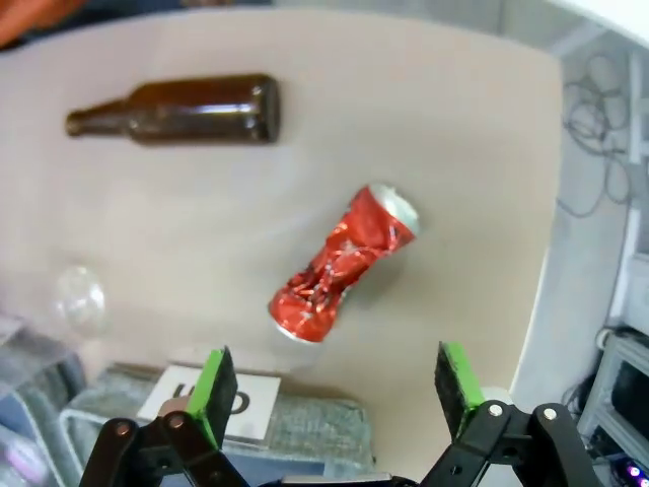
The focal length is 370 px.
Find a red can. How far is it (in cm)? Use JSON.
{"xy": [342, 266], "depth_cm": 25.3}
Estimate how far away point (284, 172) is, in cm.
29.0
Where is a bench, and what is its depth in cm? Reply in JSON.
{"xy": [152, 223], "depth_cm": 30.5}
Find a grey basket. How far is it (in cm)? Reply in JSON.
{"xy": [304, 432], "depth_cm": 26.2}
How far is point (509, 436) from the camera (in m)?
0.083
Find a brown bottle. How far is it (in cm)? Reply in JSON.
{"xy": [177, 110], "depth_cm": 24.3}
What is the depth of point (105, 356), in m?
0.334
